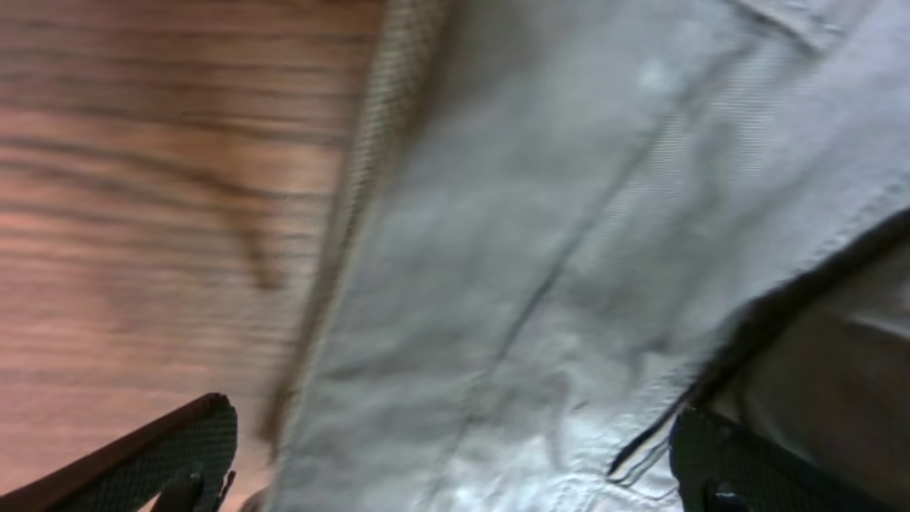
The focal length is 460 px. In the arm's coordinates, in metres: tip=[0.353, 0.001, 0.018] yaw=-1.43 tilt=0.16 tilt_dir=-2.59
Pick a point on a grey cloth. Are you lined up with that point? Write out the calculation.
Grey cloth: at (659, 144)
Going straight down, the gripper lands at: (447, 337)
Offset right in the image ≈ 0.041 m
Offset up in the image ≈ 0.050 m
Image right, in the arm's axes = (cos(yaw), sin(yaw)) = (cos(-1.43), sin(-1.43)) = (0.140, -0.990)
Image up, in the arm's axes = (-sin(yaw), cos(yaw)) = (0.990, 0.140)
Move = offset right · image right + offset up · image up = 0.041 · (0.140, -0.990) + 0.050 · (0.990, 0.140) = (0.055, -0.034) m
Target = tip + move = (0.353, 0.001) + (0.055, -0.034) = (0.408, -0.033) m
Length of the move = √(0.055² + (-0.034)²) = 0.065 m
Lined up (within 0.02 m)? 0.065 ≥ 0.02, so no
